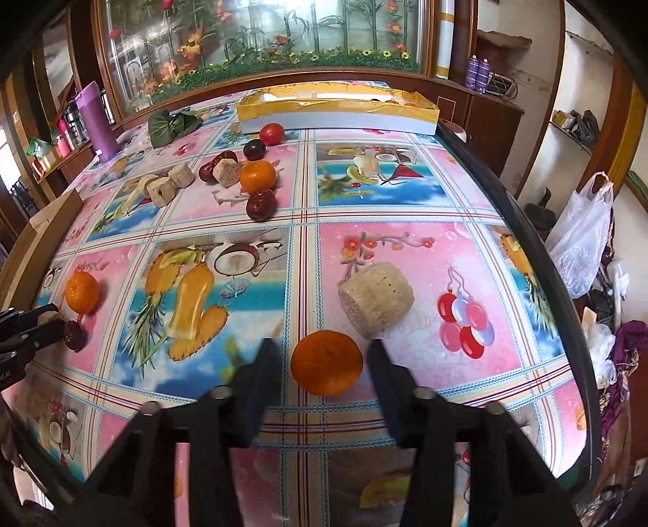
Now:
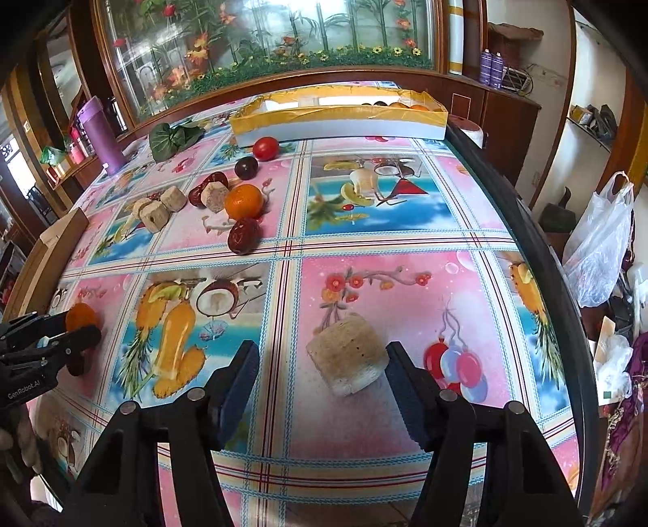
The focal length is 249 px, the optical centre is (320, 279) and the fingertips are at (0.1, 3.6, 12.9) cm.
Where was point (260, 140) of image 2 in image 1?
[267, 126]
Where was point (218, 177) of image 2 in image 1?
[229, 155]
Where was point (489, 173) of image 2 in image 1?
[477, 164]
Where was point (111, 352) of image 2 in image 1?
[116, 321]
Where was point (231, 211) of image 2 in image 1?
[246, 183]
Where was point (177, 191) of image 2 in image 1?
[186, 167]
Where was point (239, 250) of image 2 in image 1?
[259, 216]
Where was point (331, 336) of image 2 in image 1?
[365, 276]
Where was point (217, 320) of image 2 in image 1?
[238, 279]
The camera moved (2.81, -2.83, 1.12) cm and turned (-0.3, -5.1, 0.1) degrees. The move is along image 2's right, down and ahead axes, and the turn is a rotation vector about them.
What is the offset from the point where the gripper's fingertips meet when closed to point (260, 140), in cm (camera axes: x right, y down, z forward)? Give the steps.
Same point in image 1: (267, 126)
Lens distortion: large, but it mostly cancels out here
With the camera's turn undone = (267, 126) rotated by (0.3, 5.1, -0.1) degrees = (289, 127)
Parallax in x = 289 − 260 = 29 px
Pixels from centre = 289 − 320 = -31 px
Depth = (focal length × move right − pixels from centre × move ahead) ÷ parallax = (249 × 2.81 − (-31) × 1.12) ÷ 29 = (699.69 − (-34.72)) ÷ 29 = 734.41 ÷ 29 = 25.3 cm
Right of the camera ≈ -7.0 cm
Down from the camera ≈ -16.2 cm
Offset = (right, down, depth) − fingertips = (-7.0, -16.2, 25.3) − (0.1, 3.6, 12.9) = (-7.1, -19.8, 12.4) cm
Between the fingers? no
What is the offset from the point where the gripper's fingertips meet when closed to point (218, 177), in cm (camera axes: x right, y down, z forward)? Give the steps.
Same point in image 1: (229, 155)
Lens distortion: large, but it mostly cancels out here
With the camera's turn undone = (229, 155) rotated by (0.3, 5.1, -0.1) degrees = (253, 157)
Parallax in x = 253 − 218 = 35 px
Pixels from centre = 253 − 320 = -67 px
Depth = (focal length × move right − pixels from centre × move ahead) ÷ parallax = (249 × 2.81 − (-67) × 1.12) ÷ 35 = (699.69 − (-75.04)) ÷ 35 = 774.73 ÷ 35 = 22.1 cm
Right of the camera ≈ -10.3 cm
Down from the camera ≈ -10.2 cm
Offset = (right, down, depth) − fingertips = (-10.3, -10.2, 22.1) − (0.1, 3.6, 12.9) = (-10.4, -13.8, 9.2) cm
Between the fingers? no
